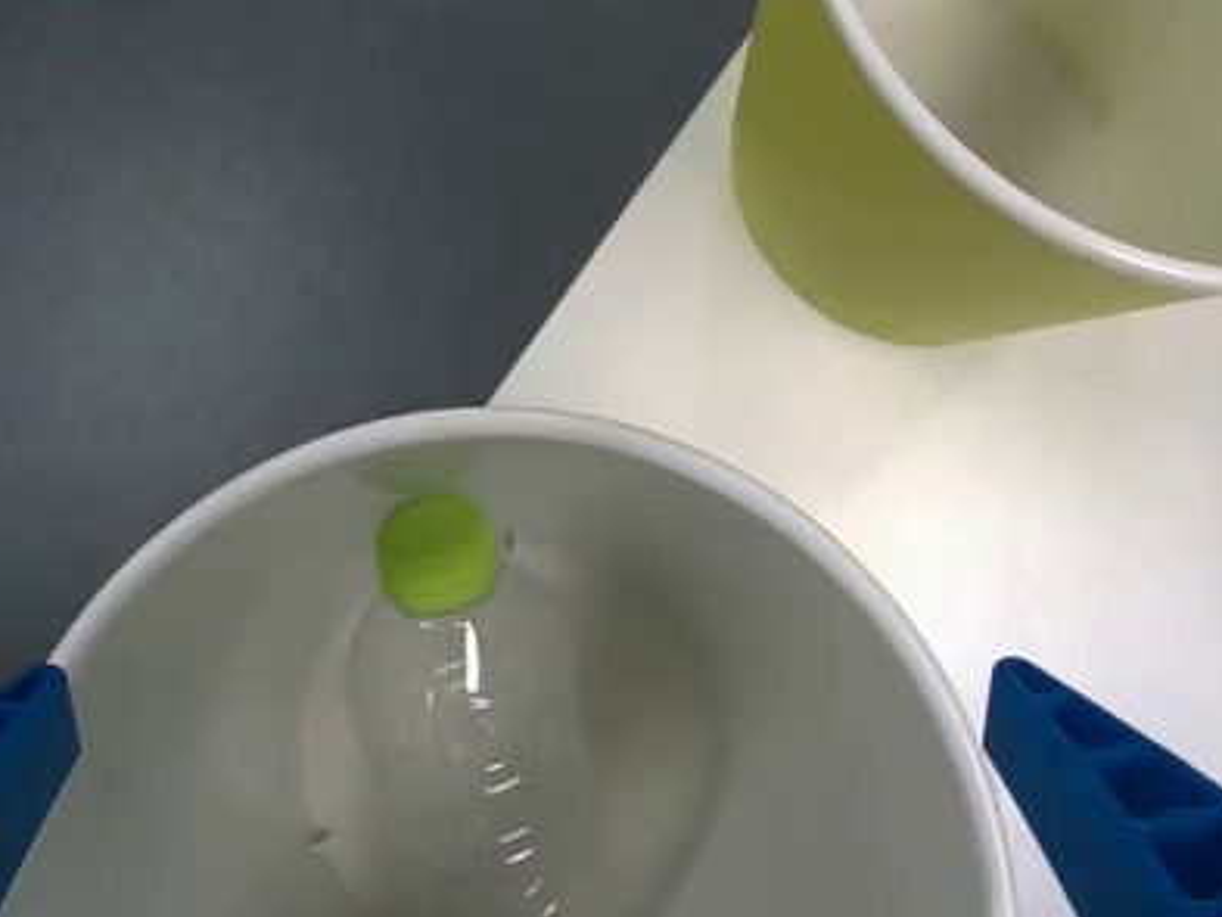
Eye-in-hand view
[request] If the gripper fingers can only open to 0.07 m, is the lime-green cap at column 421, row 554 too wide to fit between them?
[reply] No
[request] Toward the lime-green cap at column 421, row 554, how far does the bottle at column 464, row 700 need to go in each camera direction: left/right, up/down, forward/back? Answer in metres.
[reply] 0.002 m to the left / 0.080 m up / 0.149 m back
